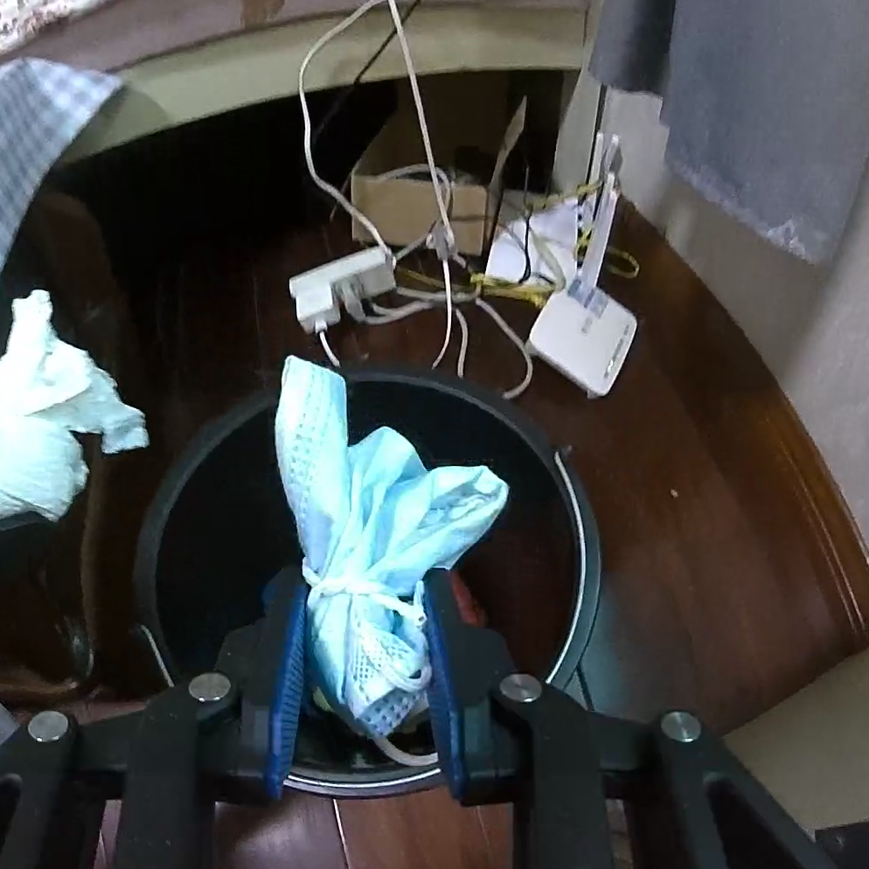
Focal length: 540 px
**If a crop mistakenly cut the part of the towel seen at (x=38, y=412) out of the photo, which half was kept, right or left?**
right

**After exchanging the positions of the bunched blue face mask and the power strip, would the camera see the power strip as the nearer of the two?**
yes

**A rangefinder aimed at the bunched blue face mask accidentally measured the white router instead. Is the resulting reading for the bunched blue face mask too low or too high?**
too high

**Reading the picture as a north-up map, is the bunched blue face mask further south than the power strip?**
yes

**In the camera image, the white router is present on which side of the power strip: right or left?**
right

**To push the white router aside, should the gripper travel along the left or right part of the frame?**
right

